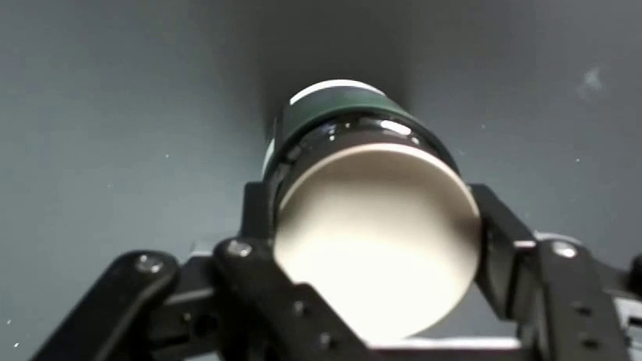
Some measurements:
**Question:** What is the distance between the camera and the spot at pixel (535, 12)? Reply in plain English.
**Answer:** The depth is 26.1 centimetres.

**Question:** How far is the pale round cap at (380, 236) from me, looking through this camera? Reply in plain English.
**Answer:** Approximately 15.2 centimetres.

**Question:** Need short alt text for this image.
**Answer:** Gripper holding a pale-topped bottle or jar

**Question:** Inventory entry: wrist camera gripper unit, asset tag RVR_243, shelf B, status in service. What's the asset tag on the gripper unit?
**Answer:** RVR_243

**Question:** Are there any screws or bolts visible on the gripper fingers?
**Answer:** Yes, several.

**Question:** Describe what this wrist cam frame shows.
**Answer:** A black gripper is closed around a dark, shiny container with a pale round top, above a plain grey surface.

